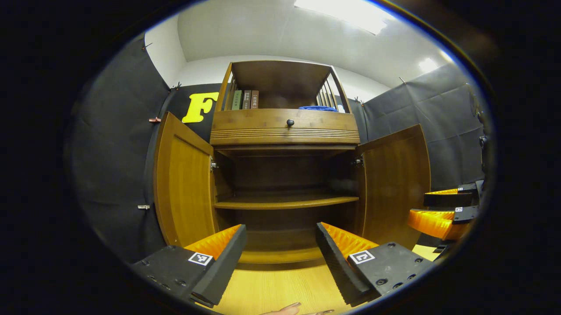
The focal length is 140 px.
Nearer to camera: the point at (158,166), or the point at (194,143)? Tell me briefly. The point at (158,166), it seems.
I'm trying to tell which is farther from the camera, the point at (346,103) or the point at (331,185). Tell me briefly. The point at (331,185) is more distant.
In the actual world, the point at (282,260) is how far from the small dark knob at pixel (290,122)? Tell me briefly. Not visible? Then just say "None". About 59.7 cm, straight-line.
